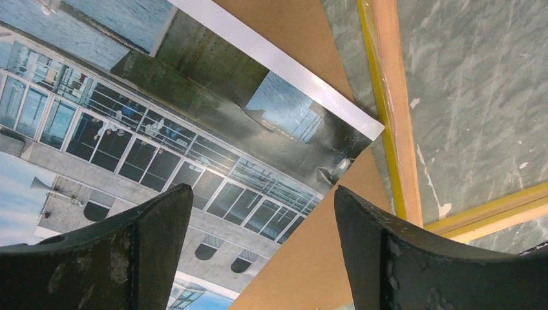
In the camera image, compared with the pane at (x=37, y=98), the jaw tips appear lower.
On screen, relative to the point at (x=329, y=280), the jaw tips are higher.
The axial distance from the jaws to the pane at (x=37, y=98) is 5.5 cm.
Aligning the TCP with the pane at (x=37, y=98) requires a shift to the left.
